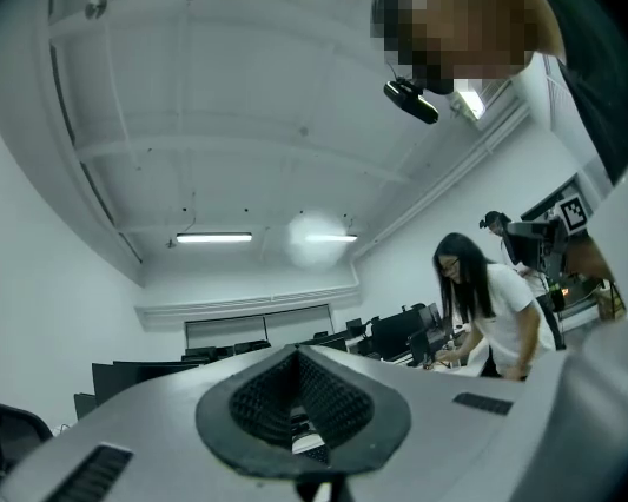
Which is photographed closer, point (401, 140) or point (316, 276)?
point (401, 140)

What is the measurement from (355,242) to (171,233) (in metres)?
4.59

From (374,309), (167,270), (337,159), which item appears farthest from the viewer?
(374,309)

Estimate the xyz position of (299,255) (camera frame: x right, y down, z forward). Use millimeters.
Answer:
(-372, 108, 4664)

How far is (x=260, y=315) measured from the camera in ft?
13.28

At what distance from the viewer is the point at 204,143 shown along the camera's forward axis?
1698 mm

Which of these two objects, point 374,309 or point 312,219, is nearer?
point 312,219

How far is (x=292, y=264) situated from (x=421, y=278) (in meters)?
3.01

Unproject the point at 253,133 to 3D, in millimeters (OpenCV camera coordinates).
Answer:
(-738, -1512, 1970)

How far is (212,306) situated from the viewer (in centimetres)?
316.7

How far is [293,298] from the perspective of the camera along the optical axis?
3.96 meters

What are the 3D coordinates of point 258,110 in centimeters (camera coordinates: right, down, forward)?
(-61.7, -167.8, 173.6)

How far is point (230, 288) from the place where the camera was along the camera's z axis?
365.3cm

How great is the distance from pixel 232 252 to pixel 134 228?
214.9 centimetres

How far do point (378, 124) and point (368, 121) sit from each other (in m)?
0.19

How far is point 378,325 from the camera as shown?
1.55m

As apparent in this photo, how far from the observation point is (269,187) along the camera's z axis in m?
2.81

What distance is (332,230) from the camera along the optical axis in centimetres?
440.2

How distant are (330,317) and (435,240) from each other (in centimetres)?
322.1

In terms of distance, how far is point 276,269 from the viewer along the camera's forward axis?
4.26m

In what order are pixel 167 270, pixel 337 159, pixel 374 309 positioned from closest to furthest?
pixel 337 159
pixel 167 270
pixel 374 309

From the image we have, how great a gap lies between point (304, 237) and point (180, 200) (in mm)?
2720

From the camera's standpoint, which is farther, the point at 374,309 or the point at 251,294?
the point at 374,309
